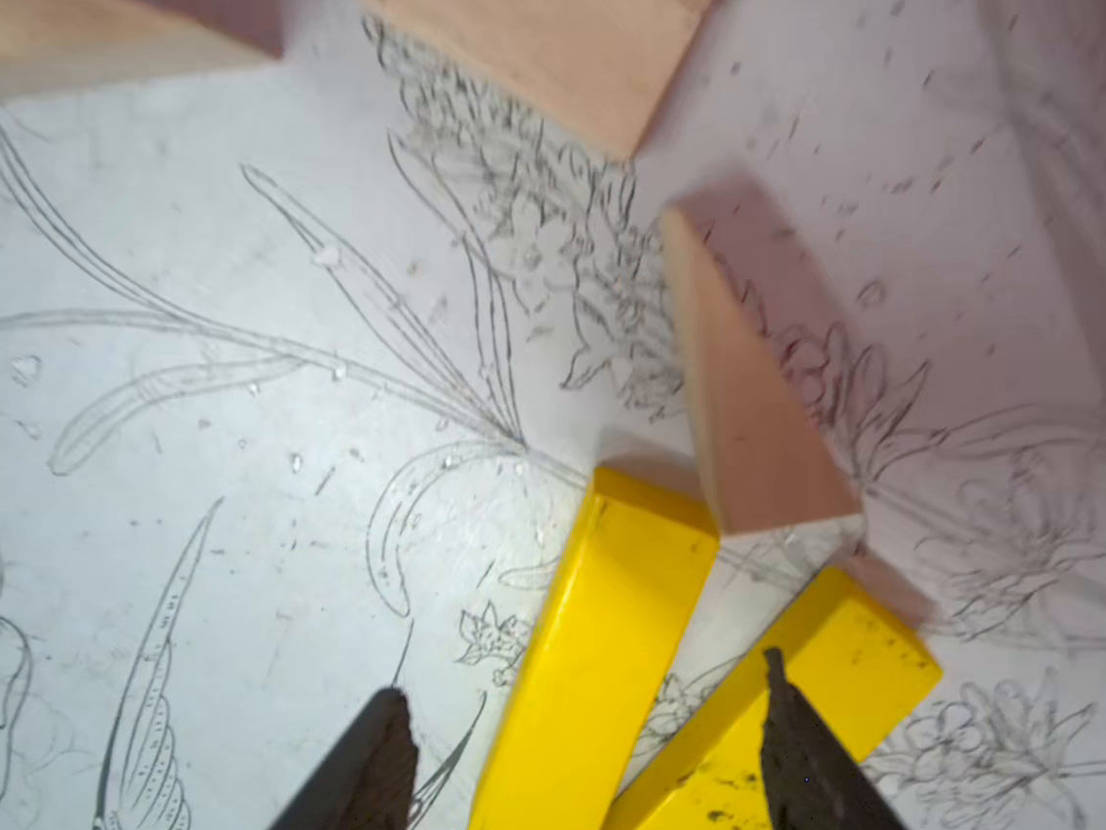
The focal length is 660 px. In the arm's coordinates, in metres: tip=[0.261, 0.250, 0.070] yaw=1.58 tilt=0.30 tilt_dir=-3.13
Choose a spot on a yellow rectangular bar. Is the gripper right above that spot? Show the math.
Yellow rectangular bar: at (643, 541)
Spot straight below the gripper: (591, 562)
Error right in the picture ≈ 0.011 m
Error up in the picture ≈ 0.005 m
Picture right, in the arm's axes = (cos(yaw), sin(yaw)) = (cos(1.58), sin(1.58)) = (-0.009, 1.000)
Picture up, in the arm's axes = (-sin(yaw), cos(yaw)) = (-1.000, -0.009)
Move = error right × picture right + error up × picture up = 0.011 × (-0.009, 1.000) + 0.005 × (-1.000, -0.009) = (-0.005, 0.011) m
Goal = tip + move = (0.261, 0.250) + (-0.005, 0.011) = (0.256, 0.261) m
Distance to move = √((-0.005)² + 0.011²) = 0.012 m
Lined up (within 0.02 m)? 0.012 < 0.02, so yes
